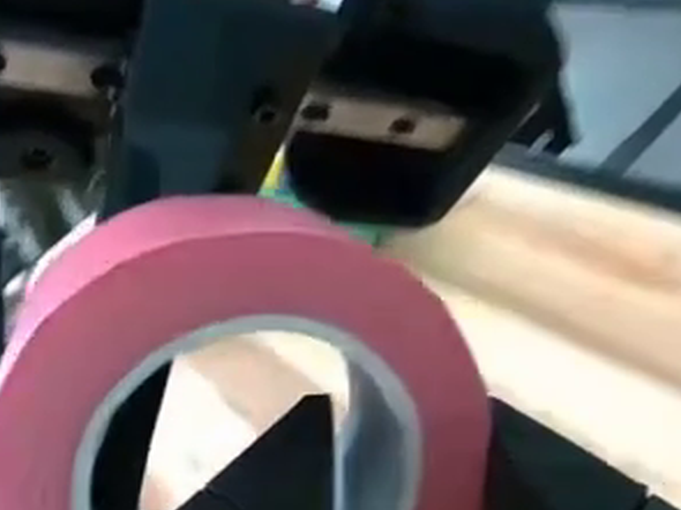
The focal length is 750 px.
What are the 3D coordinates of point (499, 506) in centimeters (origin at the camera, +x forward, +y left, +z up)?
(8.6, -1.9, -3.0)

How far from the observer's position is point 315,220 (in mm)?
87

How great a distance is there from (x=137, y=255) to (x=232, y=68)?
0.05m

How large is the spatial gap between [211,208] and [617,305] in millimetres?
320

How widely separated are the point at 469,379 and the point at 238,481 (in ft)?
0.10

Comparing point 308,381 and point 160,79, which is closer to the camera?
point 160,79

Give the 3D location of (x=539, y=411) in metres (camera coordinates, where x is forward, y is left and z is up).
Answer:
(0.342, -0.092, -0.073)

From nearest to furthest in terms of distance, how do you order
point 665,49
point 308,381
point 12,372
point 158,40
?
point 12,372, point 158,40, point 308,381, point 665,49

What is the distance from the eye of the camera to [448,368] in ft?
0.29

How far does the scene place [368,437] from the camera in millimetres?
101

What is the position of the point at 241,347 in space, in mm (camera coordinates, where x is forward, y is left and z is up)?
(472, 63, -59)

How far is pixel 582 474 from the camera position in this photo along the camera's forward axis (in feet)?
0.26

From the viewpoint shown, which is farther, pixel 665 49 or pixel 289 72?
pixel 665 49

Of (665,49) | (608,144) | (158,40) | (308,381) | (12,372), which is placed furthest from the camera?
(665,49)

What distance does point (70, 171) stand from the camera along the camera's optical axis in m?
0.15

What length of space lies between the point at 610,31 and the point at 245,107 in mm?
1882

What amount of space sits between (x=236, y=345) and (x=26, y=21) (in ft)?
1.17

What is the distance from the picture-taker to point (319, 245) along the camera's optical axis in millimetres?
81

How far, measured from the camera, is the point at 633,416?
0.32 meters

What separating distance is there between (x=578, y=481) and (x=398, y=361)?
2.4cm

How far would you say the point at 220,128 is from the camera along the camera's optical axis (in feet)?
0.40

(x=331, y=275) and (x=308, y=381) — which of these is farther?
(x=308, y=381)

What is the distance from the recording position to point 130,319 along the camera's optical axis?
79mm
